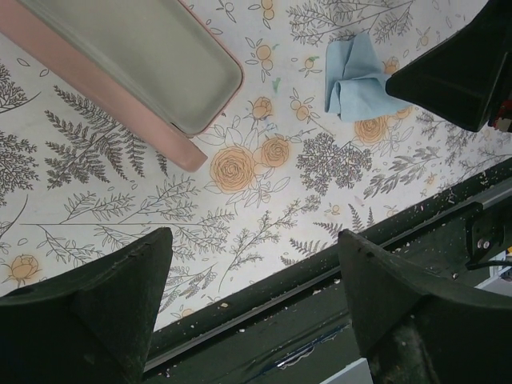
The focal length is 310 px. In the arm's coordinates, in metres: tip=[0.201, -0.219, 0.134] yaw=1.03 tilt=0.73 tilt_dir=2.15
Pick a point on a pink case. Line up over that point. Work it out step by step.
Pink case: pixel (20, 26)
Spot straight below the gripper: (200, 187)
Error right in the picture ≈ -0.092 m
Error up in the picture ≈ 0.092 m
Picture right, in the arm's axes = (cos(yaw), sin(yaw)) = (cos(1.03), sin(1.03)) = (0.515, 0.857)
Picture up, in the arm's axes = (-sin(yaw), cos(yaw)) = (-0.857, 0.515)
Move = error right × picture right + error up × picture up = -0.092 × (0.515, 0.857) + 0.092 × (-0.857, 0.515) = (-0.126, -0.031) m
Target = tip + move = (0.201, -0.219) + (-0.126, -0.031) = (0.075, -0.250) m
Distance to move = √((-0.126)² + (-0.031)²) = 0.130 m
Lined up to begin with (within 0.02 m)? 0.130 ≥ 0.02, so no
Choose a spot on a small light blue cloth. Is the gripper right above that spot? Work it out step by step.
Small light blue cloth: pixel (356, 95)
Spot straight below the gripper: (200, 187)
Error right in the picture ≈ 0.148 m
Error up in the picture ≈ 0.080 m
Picture right, in the arm's axes = (cos(yaw), sin(yaw)) = (cos(1.03), sin(1.03)) = (0.515, 0.857)
Picture up, in the arm's axes = (-sin(yaw), cos(yaw)) = (-0.857, 0.515)
Move = error right × picture right + error up × picture up = 0.148 × (0.515, 0.857) + 0.080 × (-0.857, 0.515) = (0.008, 0.168) m
Target = tip + move = (0.201, -0.219) + (0.008, 0.168) = (0.209, -0.051) m
Distance to move = √(0.008² + 0.168²) = 0.168 m
Lined up (within 0.02 m)? 0.168 ≥ 0.02, so no
